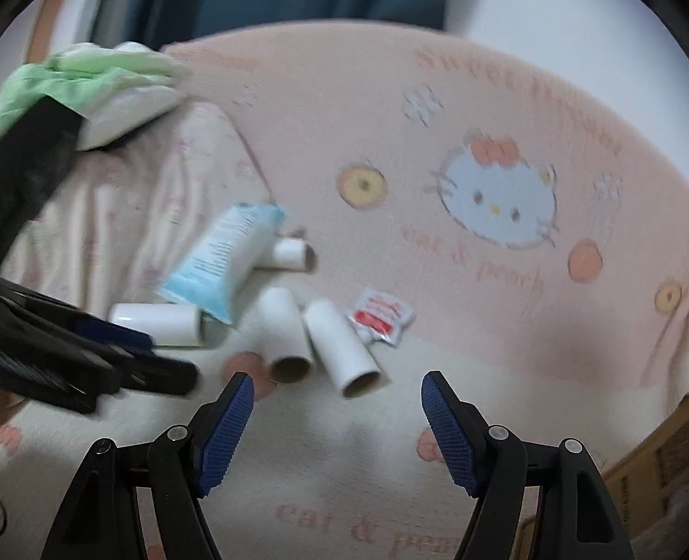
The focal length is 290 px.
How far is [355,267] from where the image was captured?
391 millimetres

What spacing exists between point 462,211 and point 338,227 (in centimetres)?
17.3

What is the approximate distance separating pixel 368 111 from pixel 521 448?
1.361 ft

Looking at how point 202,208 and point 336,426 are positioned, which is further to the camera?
point 202,208

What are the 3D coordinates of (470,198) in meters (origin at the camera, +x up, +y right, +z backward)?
(0.112, 0.171, -0.354)

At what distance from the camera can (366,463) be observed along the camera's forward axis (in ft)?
0.65

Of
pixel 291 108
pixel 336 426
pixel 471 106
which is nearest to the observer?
pixel 336 426

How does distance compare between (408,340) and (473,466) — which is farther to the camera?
(408,340)

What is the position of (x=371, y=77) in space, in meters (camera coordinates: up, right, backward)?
(0.297, 0.041, -0.343)

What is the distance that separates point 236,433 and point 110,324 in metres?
0.11

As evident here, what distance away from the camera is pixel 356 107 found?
0.36m

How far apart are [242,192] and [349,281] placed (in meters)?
0.20

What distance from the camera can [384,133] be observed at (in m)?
0.36

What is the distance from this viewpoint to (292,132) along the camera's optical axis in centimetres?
39.7

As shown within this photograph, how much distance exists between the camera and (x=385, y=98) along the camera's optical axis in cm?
34.6

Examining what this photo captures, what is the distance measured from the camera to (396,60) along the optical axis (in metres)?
0.33

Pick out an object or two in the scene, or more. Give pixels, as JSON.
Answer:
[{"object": "cardboard box", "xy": [659, 468]}]

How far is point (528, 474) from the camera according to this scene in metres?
0.06
